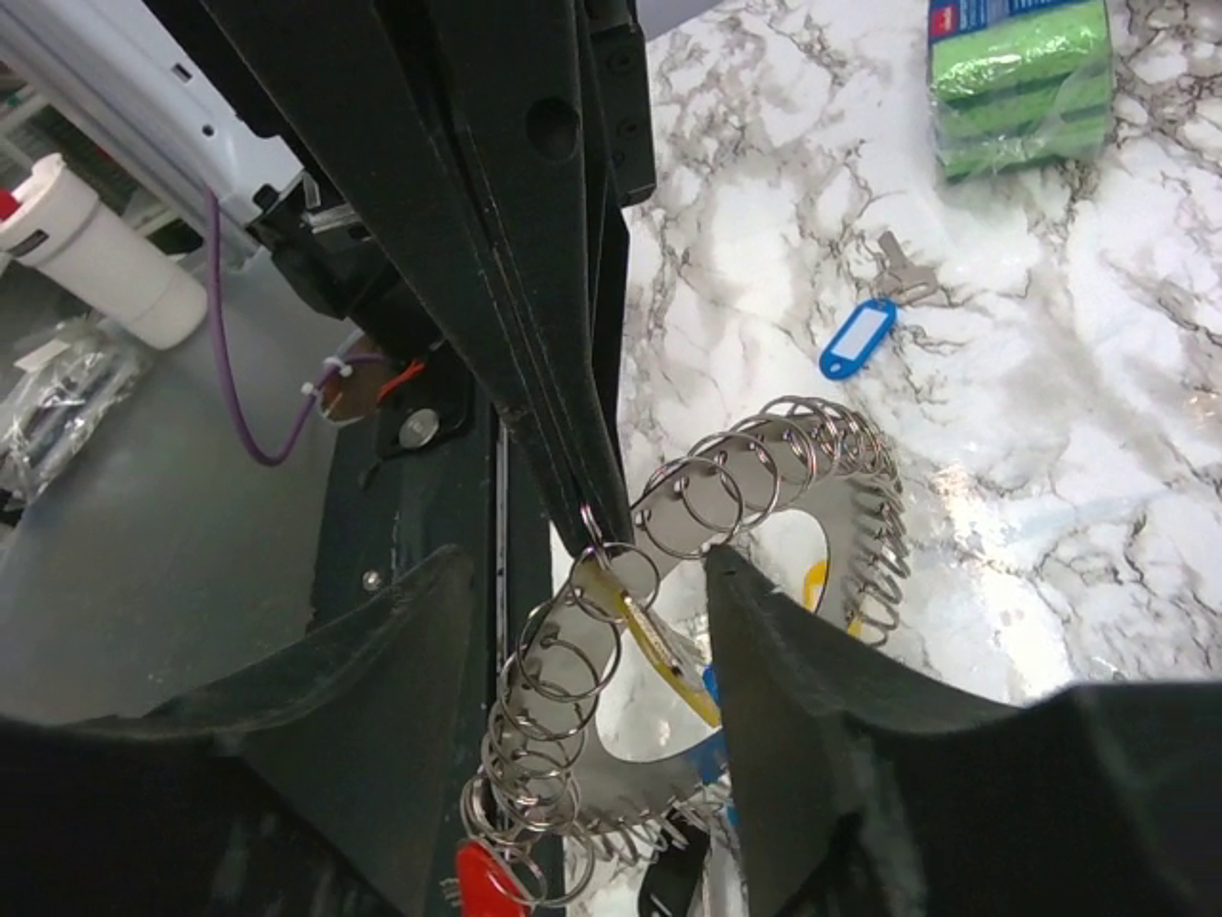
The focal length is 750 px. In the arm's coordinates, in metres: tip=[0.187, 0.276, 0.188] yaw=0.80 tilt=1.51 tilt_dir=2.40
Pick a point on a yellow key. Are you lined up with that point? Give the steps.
Yellow key: at (673, 646)
Spot straight below the gripper: (585, 561)
Error right in the image: about 0.008 m
Error up in the image: about -0.008 m
Image right, in the arm's axes = (cos(yaw), sin(yaw)) = (cos(0.80), sin(0.80)) = (0.697, 0.717)
Image up, in the arm's axes = (-sin(yaw), cos(yaw)) = (-0.717, 0.697)
Move = error right * image right + error up * image up = 0.008 * (0.697, 0.717) + (-0.008) * (-0.717, 0.697) = (0.011, 0.000) m
Target = tip + move = (0.187, 0.276) + (0.011, 0.000) = (0.198, 0.276) m
Length of the move = sqrt(0.011^2 + 0.000^2) = 0.011 m
Lined up (within 0.02 m)? 0.011 < 0.02, so yes
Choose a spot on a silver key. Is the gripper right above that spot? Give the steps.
Silver key: at (898, 260)
Spot straight below the gripper: (585, 561)
Error right in the image: about 0.091 m
Error up in the image: about 0.238 m
Image right, in the arm's axes = (cos(yaw), sin(yaw)) = (cos(0.80), sin(0.80)) = (0.697, 0.717)
Image up, in the arm's axes = (-sin(yaw), cos(yaw)) = (-0.717, 0.697)
Move = error right * image right + error up * image up = 0.091 * (0.697, 0.717) + 0.238 * (-0.717, 0.697) = (-0.107, 0.231) m
Target = tip + move = (0.187, 0.276) + (-0.107, 0.231) = (0.080, 0.507) m
Length of the move = sqrt((-0.107)^2 + 0.231^2) = 0.255 m
Lined up (within 0.02 m)? 0.255 >= 0.02, so no
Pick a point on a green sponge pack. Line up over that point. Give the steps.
Green sponge pack: at (1012, 77)
Spot straight below the gripper: (585, 561)
Error right in the image: about 0.157 m
Error up in the image: about 0.269 m
Image right, in the arm's axes = (cos(yaw), sin(yaw)) = (cos(0.80), sin(0.80)) = (0.697, 0.717)
Image up, in the arm's axes = (-sin(yaw), cos(yaw)) = (-0.717, 0.697)
Move = error right * image right + error up * image up = 0.157 * (0.697, 0.717) + 0.269 * (-0.717, 0.697) = (-0.083, 0.300) m
Target = tip + move = (0.187, 0.276) + (-0.083, 0.300) = (0.104, 0.576) m
Length of the move = sqrt((-0.083)^2 + 0.300^2) = 0.311 m
Lined up to begin with (within 0.02 m)? 0.311 >= 0.02, so no
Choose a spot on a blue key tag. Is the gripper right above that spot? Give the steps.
Blue key tag: at (856, 337)
Spot straight below the gripper: (585, 561)
Error right in the image: about 0.062 m
Error up in the image: about 0.192 m
Image right, in the arm's axes = (cos(yaw), sin(yaw)) = (cos(0.80), sin(0.80)) = (0.697, 0.717)
Image up, in the arm's axes = (-sin(yaw), cos(yaw)) = (-0.717, 0.697)
Move = error right * image right + error up * image up = 0.062 * (0.697, 0.717) + 0.192 * (-0.717, 0.697) = (-0.094, 0.178) m
Target = tip + move = (0.187, 0.276) + (-0.094, 0.178) = (0.093, 0.454) m
Length of the move = sqrt((-0.094)^2 + 0.178^2) = 0.201 m
Lined up (within 0.02 m)? 0.201 >= 0.02, so no
